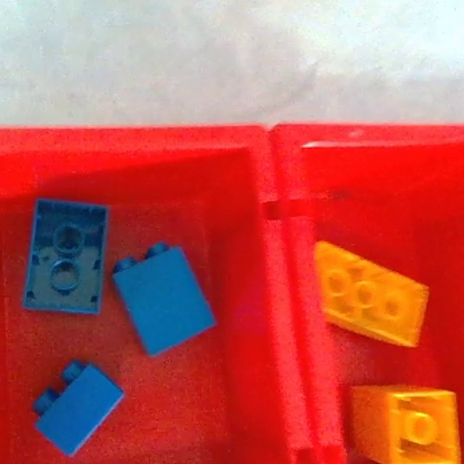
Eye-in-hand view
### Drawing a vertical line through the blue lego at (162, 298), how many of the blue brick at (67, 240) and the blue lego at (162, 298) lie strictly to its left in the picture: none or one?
one

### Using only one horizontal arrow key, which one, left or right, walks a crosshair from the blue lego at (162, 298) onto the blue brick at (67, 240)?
left

